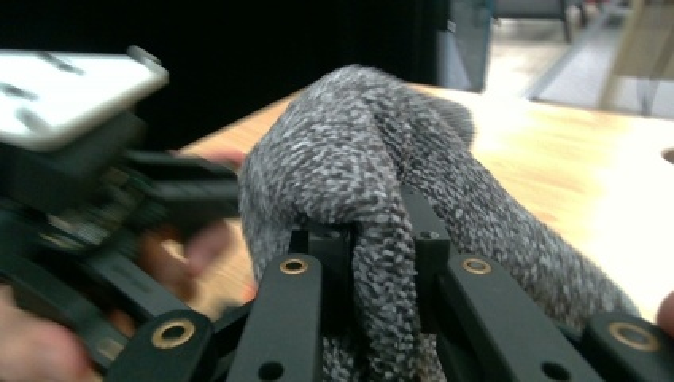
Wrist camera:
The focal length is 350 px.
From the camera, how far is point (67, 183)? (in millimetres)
111 millimetres
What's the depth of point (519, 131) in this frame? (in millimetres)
435 millimetres
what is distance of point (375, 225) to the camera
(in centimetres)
7.3 centimetres
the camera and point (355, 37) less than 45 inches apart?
no
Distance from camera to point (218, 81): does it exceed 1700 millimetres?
no
